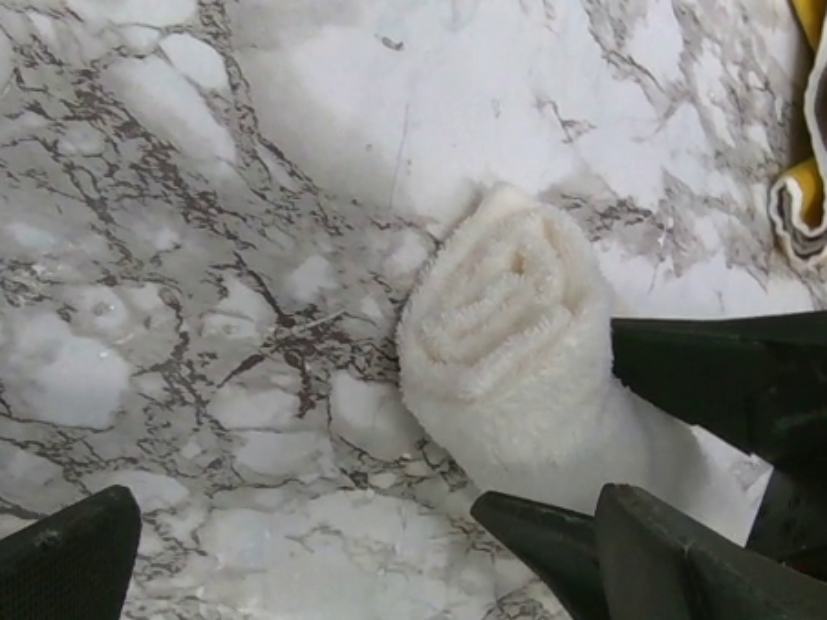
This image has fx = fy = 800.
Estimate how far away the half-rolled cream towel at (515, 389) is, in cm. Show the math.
Physical size ~ 6.0 cm
Edges: (433, 435), (609, 338)
Size in the image = sqrt((609 - 433)**2 + (435 - 338)**2) = 201 px
Distance from the camera = focal length * physical size / size in the image = 800 * 6.0 / 201 = 23.9 cm
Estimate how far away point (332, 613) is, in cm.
24.3
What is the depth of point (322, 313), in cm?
22.5
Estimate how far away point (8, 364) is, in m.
0.17
